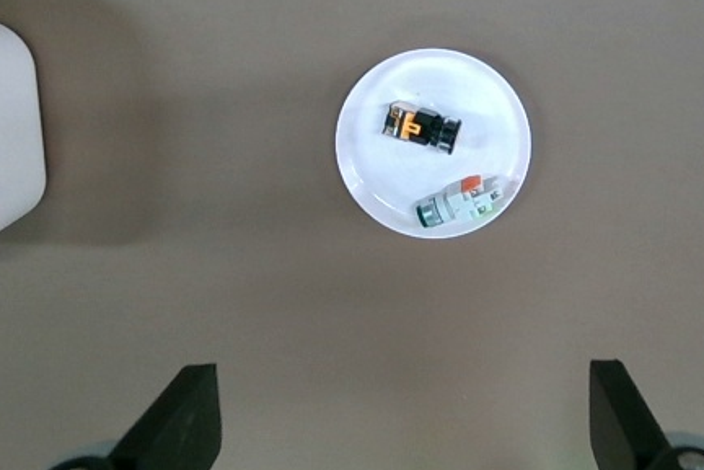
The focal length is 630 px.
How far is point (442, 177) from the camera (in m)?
0.618
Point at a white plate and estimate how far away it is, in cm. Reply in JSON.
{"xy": [369, 168], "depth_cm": 61.7}
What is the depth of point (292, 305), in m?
0.662
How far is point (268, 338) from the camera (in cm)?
67.2
